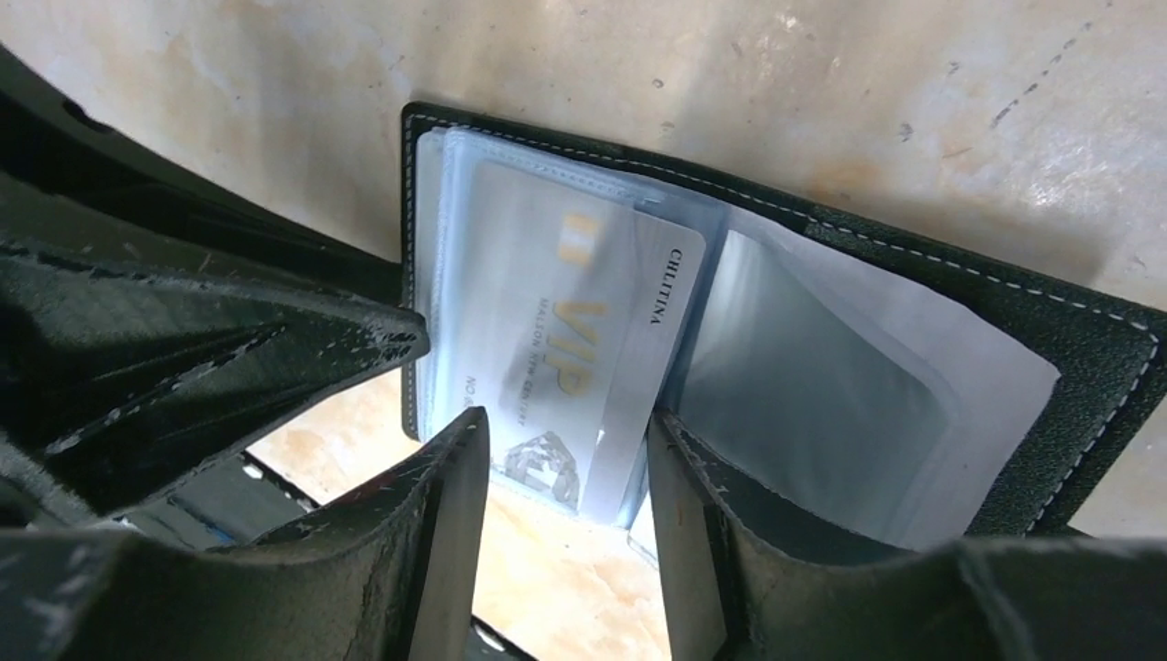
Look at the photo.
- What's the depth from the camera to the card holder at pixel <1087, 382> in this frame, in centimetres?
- 10.9 centimetres from the camera.
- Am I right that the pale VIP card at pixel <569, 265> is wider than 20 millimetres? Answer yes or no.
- Yes.
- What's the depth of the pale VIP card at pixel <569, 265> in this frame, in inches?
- 5.4 inches or so.
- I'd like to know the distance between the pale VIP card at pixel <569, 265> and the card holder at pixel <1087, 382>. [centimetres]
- Best guess: 10.4 centimetres.
